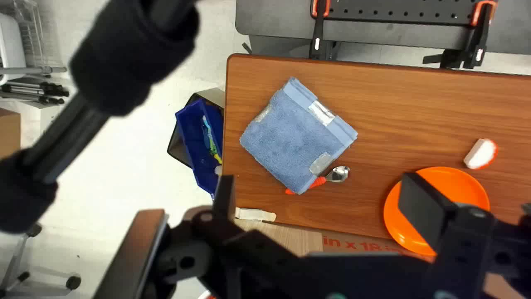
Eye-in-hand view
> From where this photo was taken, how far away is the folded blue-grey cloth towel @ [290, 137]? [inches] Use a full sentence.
The z-distance from the camera to the folded blue-grey cloth towel @ [290, 137] is 22 in.
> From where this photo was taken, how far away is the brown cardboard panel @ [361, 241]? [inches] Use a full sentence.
The z-distance from the camera to the brown cardboard panel @ [361, 241] is 24 in.
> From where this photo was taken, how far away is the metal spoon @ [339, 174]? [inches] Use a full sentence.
The z-distance from the camera to the metal spoon @ [339, 174] is 23 in.
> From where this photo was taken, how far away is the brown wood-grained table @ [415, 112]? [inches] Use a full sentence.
The z-distance from the camera to the brown wood-grained table @ [415, 112] is 22 in.
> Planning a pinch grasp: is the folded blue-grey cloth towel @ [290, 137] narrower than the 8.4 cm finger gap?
nope
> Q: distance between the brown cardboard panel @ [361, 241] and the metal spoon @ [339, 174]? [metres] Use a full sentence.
The segment joining the brown cardboard panel @ [361, 241] and the metal spoon @ [339, 174] has a length of 0.15 m.
